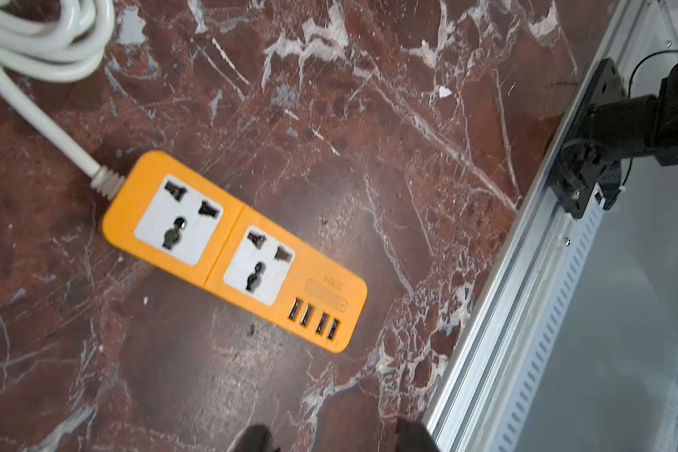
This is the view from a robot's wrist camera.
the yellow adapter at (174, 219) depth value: 8 in
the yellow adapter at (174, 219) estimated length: 6 in
